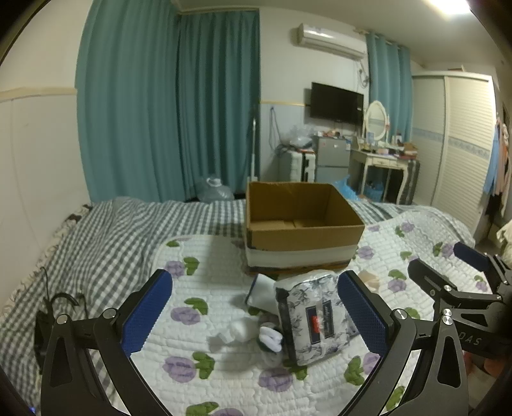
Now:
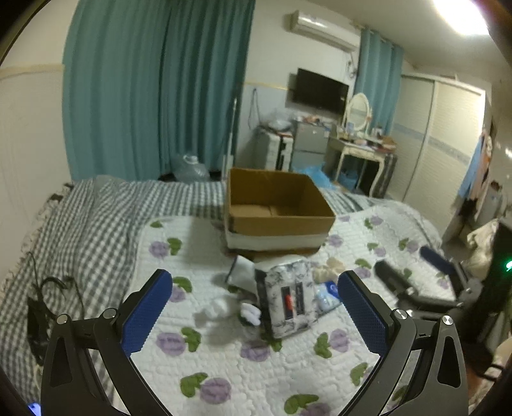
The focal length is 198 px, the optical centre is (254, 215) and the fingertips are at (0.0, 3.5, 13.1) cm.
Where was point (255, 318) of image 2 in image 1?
[275, 344]
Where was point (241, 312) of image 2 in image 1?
[260, 337]
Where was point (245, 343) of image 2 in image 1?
[265, 370]
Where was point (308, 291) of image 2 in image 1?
[338, 310]
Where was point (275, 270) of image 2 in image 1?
[299, 288]
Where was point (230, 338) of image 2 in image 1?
[248, 365]
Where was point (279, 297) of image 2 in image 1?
[304, 319]
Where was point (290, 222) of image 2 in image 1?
[315, 233]
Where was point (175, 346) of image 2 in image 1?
[184, 372]
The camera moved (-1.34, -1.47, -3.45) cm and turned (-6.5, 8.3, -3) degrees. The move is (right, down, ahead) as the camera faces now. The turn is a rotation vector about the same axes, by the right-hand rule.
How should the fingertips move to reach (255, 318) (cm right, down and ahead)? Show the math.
Match in image 1: (275, 344)
Lens distortion: too large to triangulate
Estimated depth ≈ 24.7 cm
Right of the camera ≈ 0.2 cm
Down from the camera ≈ 14.3 cm
From the fingertips = (right, down, depth) - fingertips = (0.2, 14.3, 24.7) - (0.0, 3.5, 13.1) = (0.2, 10.8, 11.6) cm
Between the fingers? no
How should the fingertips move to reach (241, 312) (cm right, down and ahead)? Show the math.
Match in image 1: (260, 337)
Lens distortion: too large to triangulate
Estimated depth ≈ 25.0 cm
Right of the camera ≈ -1.7 cm
Down from the camera ≈ 13.4 cm
From the fingertips = (right, down, depth) - fingertips = (-1.7, 13.4, 25.0) - (0.0, 3.5, 13.1) = (-1.7, 9.9, 11.9) cm
Between the fingers? no
